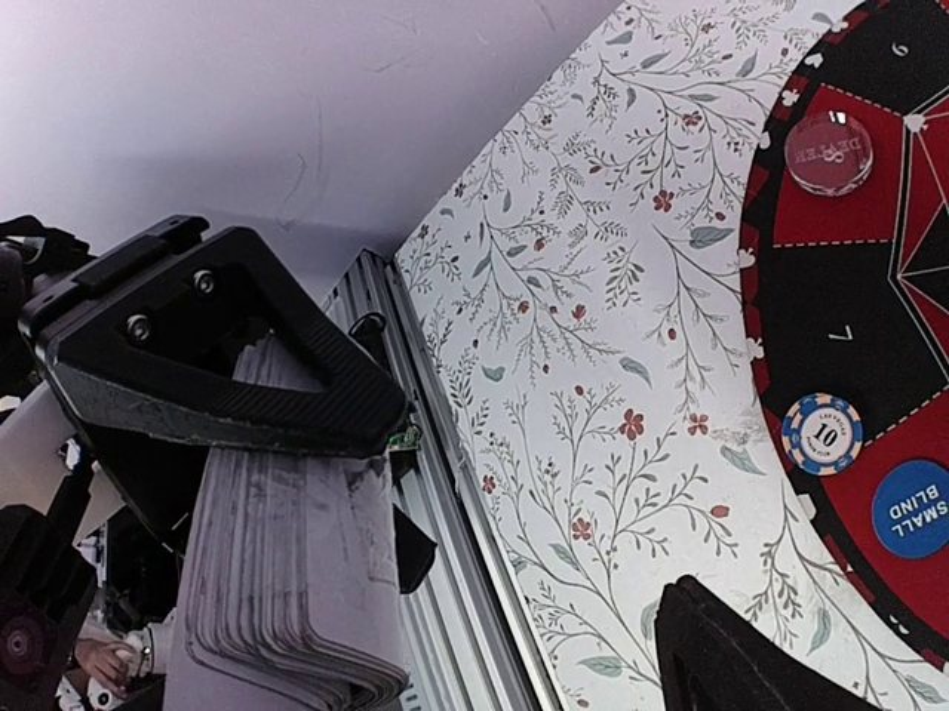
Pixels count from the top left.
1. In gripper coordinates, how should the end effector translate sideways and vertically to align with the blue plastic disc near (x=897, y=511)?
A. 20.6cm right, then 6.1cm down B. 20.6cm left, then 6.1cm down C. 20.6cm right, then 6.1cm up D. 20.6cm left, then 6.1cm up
A. 20.6cm right, then 6.1cm down
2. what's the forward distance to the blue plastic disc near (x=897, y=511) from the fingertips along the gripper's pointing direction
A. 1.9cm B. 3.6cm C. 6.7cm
C. 6.7cm
